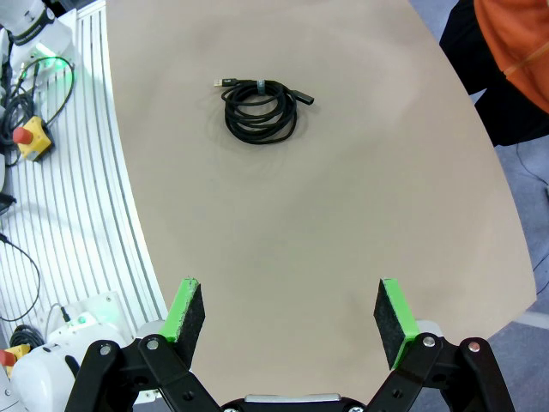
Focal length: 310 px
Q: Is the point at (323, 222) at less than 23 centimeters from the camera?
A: No
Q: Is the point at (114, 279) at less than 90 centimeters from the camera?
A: Yes
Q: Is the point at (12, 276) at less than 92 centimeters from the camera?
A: Yes
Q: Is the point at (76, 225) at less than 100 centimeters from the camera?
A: Yes
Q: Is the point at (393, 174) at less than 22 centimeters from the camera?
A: No
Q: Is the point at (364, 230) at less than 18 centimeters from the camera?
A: No
